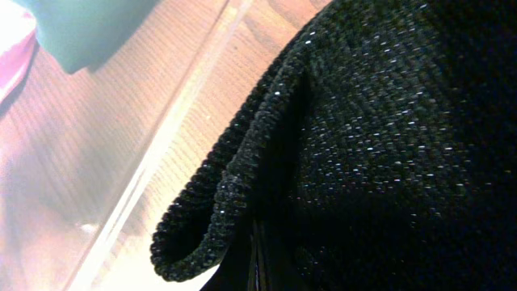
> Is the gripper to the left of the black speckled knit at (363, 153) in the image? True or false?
True
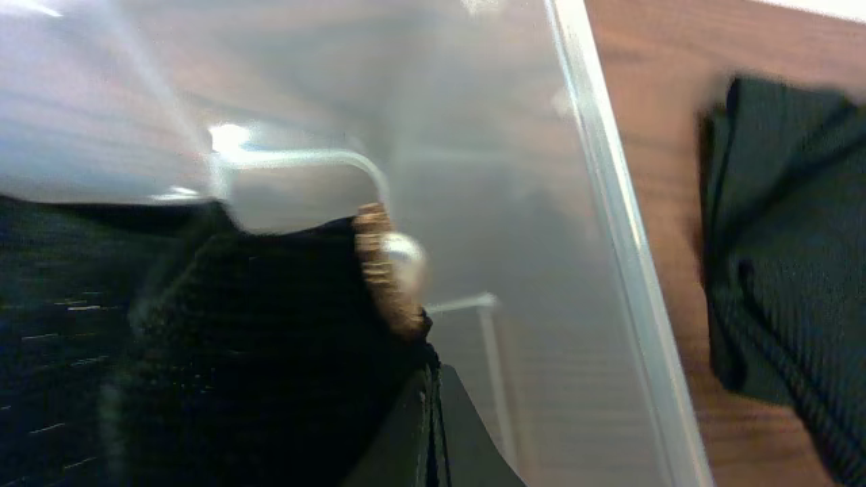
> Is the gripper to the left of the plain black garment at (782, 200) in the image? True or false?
True
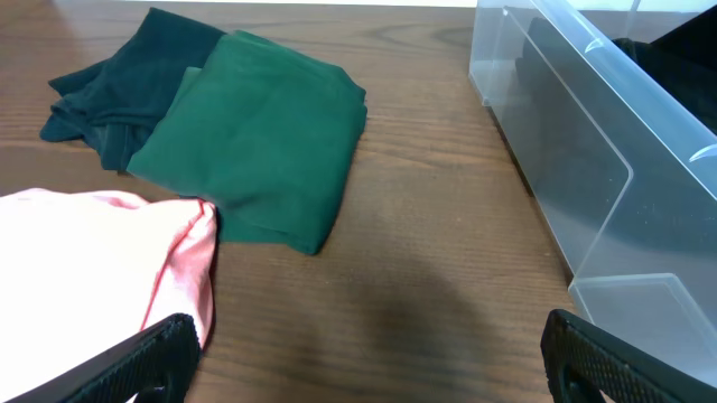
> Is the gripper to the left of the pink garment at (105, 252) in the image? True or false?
False
